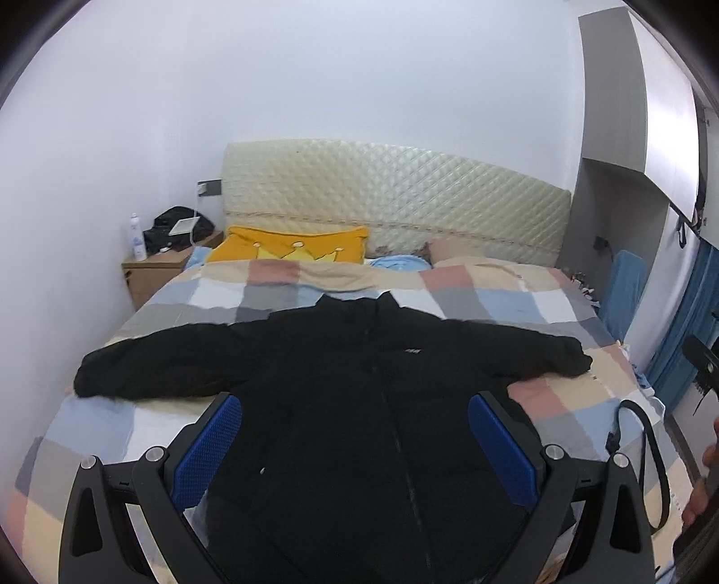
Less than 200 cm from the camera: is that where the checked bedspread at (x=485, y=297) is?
yes
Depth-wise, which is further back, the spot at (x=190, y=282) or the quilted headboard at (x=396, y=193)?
the quilted headboard at (x=396, y=193)
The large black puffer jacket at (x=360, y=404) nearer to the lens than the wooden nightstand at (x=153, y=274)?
yes
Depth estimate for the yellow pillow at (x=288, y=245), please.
103.9 cm
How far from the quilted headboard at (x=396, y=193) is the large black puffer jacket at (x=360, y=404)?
94.8 cm
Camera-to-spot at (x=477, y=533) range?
26.4 cm
